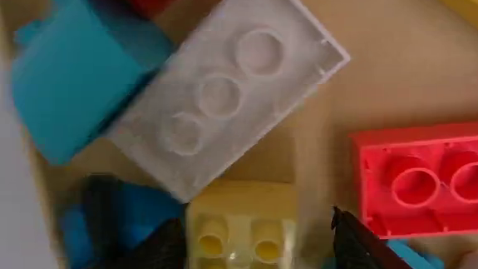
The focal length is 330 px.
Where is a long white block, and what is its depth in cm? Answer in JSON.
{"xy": [234, 82], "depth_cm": 8.6}
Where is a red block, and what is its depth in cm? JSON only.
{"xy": [442, 177], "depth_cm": 9.3}
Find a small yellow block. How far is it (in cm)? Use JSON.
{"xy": [241, 234], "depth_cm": 8.7}
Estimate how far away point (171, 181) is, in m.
0.098
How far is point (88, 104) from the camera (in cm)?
7.3
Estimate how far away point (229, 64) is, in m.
0.086
